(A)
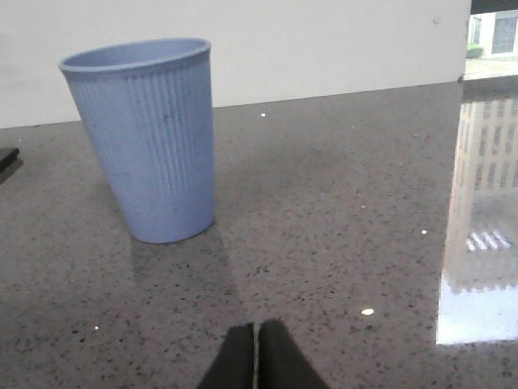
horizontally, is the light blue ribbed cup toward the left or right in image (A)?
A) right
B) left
B) left
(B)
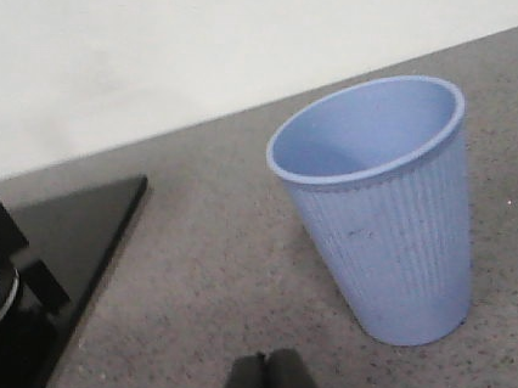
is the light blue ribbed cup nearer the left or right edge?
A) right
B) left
A) right
